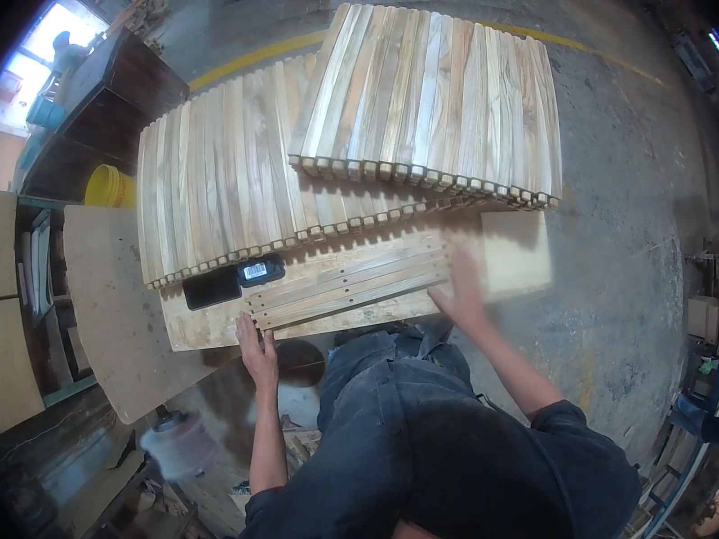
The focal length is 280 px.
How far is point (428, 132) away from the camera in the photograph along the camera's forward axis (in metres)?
0.41

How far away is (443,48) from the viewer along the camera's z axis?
40.8 cm

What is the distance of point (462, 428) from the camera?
0.744ft

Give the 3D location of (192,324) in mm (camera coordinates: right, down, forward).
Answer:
(-419, 131, 589)

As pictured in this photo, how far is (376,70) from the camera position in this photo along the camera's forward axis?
0.41 meters

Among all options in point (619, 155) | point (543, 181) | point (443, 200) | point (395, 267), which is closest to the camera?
point (543, 181)

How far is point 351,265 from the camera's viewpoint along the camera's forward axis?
1.836 feet

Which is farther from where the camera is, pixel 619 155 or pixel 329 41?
pixel 619 155

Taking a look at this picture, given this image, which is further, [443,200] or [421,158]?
[443,200]

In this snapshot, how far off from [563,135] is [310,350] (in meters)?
2.22

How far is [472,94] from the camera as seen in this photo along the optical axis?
0.41m

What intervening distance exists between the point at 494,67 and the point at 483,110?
5.30 inches

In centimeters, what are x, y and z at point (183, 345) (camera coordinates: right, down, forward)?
(-46.1, 19.0, 59.6)

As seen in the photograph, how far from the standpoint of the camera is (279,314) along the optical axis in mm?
558

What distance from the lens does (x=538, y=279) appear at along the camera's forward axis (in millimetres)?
558

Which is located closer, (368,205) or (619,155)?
(368,205)

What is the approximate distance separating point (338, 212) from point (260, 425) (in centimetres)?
43.4

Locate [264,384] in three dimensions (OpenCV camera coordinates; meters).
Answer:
(-0.196, 0.231, 0.506)

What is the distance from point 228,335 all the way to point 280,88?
22.59 inches

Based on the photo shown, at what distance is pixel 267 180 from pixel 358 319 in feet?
1.11

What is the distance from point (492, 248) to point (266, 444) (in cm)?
61.8

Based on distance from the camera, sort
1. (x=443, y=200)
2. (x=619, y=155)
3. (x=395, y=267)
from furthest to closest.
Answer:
(x=619, y=155) → (x=395, y=267) → (x=443, y=200)

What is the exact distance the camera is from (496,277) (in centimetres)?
56.0
